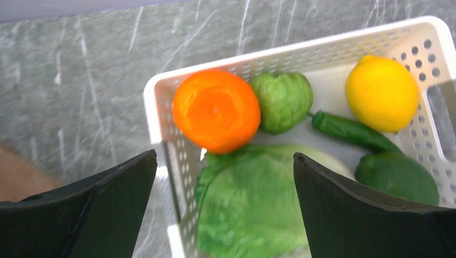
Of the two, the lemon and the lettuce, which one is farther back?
The lemon
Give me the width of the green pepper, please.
2.6 cm
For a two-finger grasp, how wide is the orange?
8.1 cm
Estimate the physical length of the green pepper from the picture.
10.3 cm
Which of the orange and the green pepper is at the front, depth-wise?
The orange
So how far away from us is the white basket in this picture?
22.2 cm
